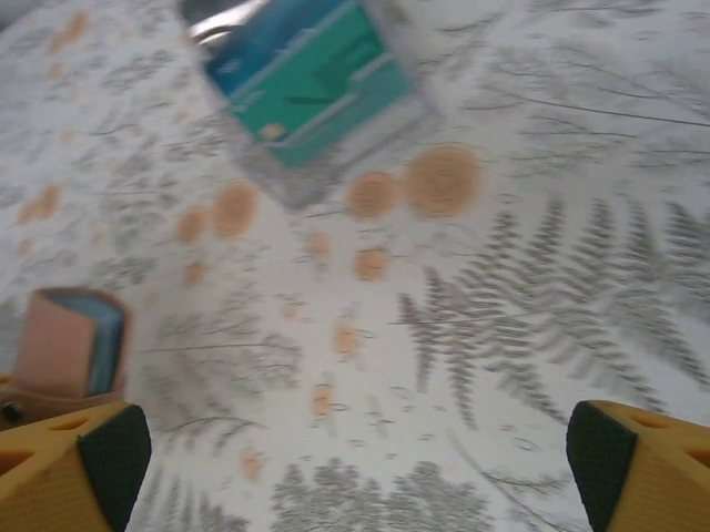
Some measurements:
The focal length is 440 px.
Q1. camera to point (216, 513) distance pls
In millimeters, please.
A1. about 257 mm

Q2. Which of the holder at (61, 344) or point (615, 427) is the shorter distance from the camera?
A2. point (615, 427)

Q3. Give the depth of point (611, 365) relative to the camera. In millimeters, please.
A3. about 174 mm

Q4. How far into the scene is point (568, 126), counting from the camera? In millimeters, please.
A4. about 199 mm

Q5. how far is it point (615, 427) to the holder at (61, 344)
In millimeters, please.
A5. about 230 mm

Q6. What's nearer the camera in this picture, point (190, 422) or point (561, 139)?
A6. point (561, 139)

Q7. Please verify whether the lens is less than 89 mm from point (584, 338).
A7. no

